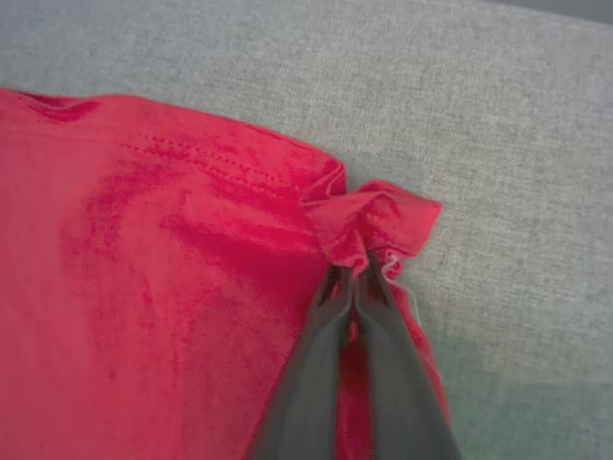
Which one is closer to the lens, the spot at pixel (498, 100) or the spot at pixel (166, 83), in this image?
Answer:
The spot at pixel (498, 100) is in front.
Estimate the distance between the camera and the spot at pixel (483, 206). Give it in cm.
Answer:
It's 9.5 cm away.
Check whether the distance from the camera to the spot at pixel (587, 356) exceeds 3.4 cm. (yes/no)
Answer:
yes
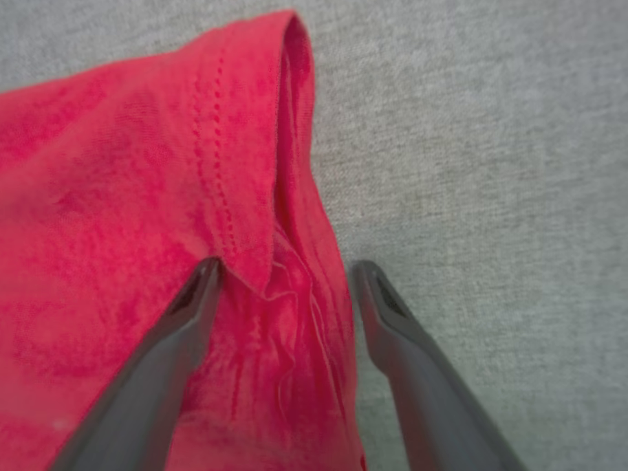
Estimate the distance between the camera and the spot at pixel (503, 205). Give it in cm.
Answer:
It's 9.1 cm away.
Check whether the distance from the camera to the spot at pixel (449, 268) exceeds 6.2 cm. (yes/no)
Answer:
yes
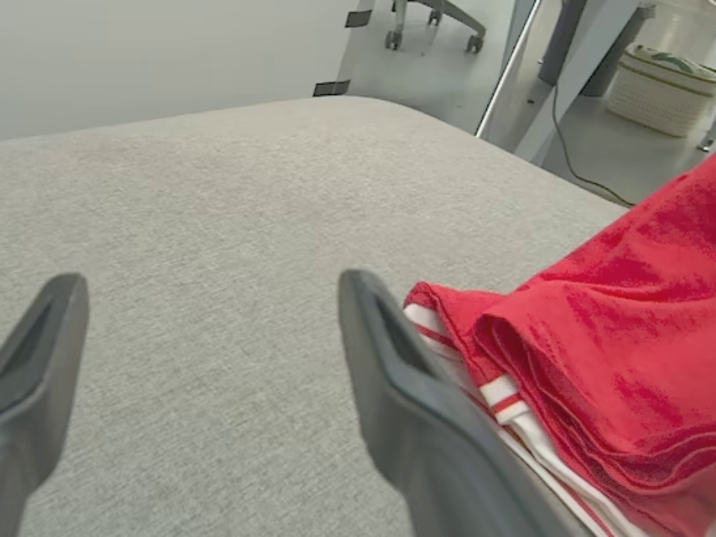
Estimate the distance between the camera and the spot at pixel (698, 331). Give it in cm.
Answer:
It's 34.0 cm away.
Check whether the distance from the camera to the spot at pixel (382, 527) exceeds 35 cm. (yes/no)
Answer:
no
